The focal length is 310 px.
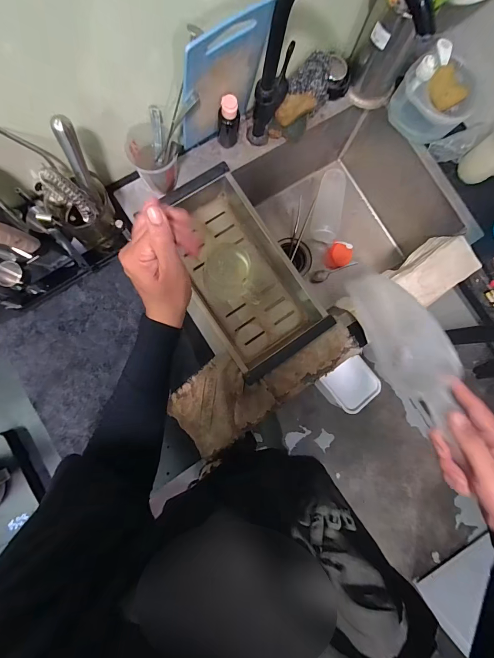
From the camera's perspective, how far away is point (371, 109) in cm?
66.4

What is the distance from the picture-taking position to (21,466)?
51.1 cm

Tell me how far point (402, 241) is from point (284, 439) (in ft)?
3.34

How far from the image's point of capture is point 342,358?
0.60m

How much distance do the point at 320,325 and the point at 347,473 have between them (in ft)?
3.84

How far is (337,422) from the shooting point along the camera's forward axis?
148.1 centimetres

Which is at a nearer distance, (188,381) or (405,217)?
(188,381)

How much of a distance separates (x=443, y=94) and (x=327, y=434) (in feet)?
4.27

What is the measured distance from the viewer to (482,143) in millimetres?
598

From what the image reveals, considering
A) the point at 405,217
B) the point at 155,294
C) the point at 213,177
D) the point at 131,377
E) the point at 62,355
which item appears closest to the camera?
the point at 155,294

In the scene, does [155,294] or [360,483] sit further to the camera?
[360,483]

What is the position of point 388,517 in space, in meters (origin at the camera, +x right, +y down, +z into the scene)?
(0.660, 0.879, 1.452)

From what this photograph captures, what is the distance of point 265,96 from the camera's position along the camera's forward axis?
0.51 metres

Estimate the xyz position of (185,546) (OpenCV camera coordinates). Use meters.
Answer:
(-0.056, 0.197, 0.282)

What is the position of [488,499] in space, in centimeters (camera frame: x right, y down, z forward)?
(23.3, 16.4, 30.1)

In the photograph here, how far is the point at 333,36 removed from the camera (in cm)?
58.0

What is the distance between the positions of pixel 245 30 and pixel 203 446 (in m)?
0.62

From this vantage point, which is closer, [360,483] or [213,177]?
[213,177]

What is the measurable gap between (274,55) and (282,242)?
42.0cm

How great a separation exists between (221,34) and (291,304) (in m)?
0.43

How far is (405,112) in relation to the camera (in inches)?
24.45

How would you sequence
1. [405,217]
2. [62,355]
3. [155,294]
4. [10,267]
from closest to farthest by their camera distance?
1. [155,294]
2. [10,267]
3. [62,355]
4. [405,217]

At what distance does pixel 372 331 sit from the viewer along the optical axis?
16.41 inches
